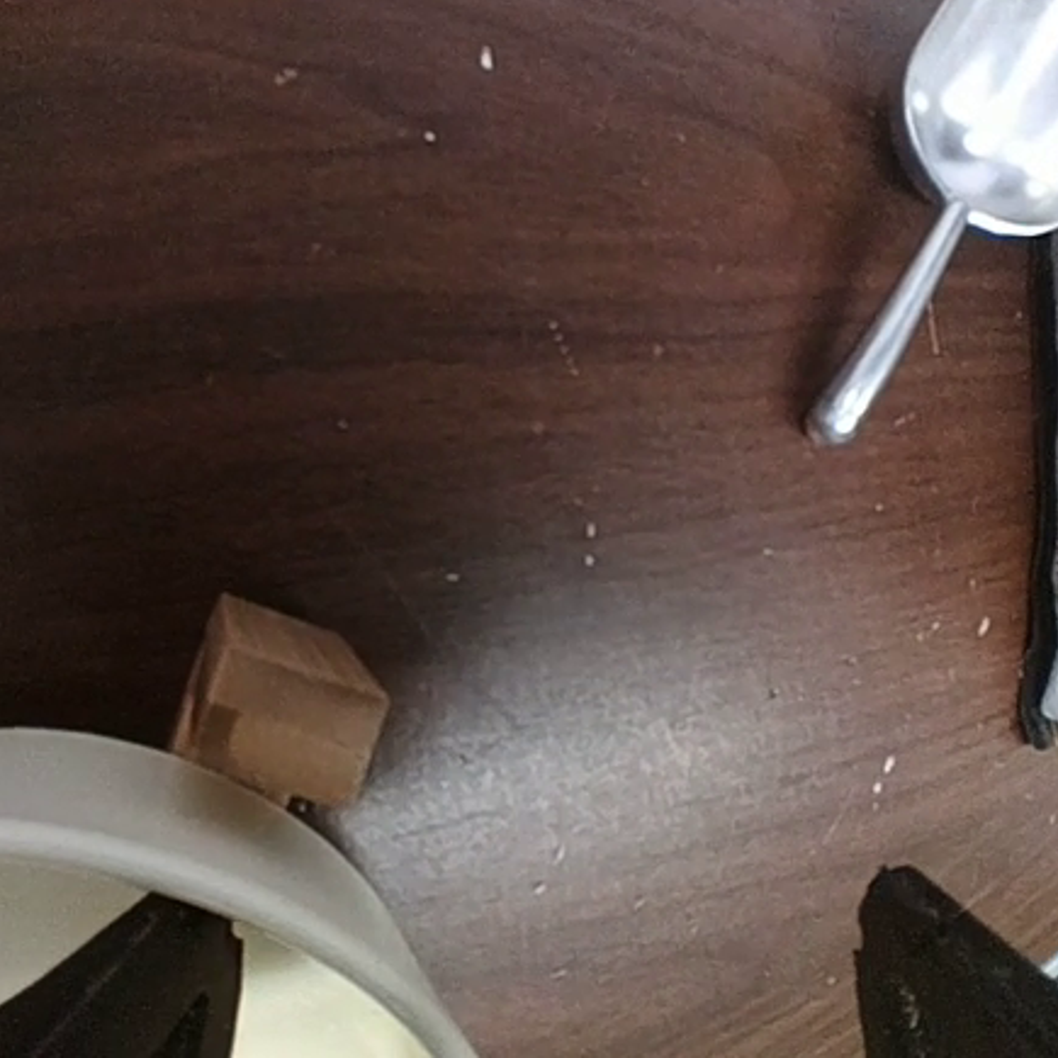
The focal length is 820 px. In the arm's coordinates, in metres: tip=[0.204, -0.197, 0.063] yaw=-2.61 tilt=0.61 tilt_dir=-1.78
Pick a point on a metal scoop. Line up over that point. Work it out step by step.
Metal scoop: at (1037, 59)
Spot straight below the gripper: (423, 791)
Gap right in the picture: about 0.130 m
Gap up in the picture: about 0.160 m
Picture right, in the arm's axes = (cos(yaw), sin(yaw)) = (cos(-2.61), sin(-2.61)) = (-0.862, -0.507)
Picture up, in the arm's axes = (-sin(yaw), cos(yaw)) = (0.507, -0.862)
Move = gap right * picture right + gap up * picture up = 0.130 * (-0.862, -0.507) + 0.160 * (0.507, -0.862) = (-0.031, -0.204) m
Target = tip + move = (0.204, -0.197) + (-0.031, -0.204) = (0.173, -0.401) m
Length of the move = sqrt((-0.031)^2 + (-0.204)^2) = 0.206 m
Lined up already (within 0.02 m)? 0.206 >= 0.02, so no
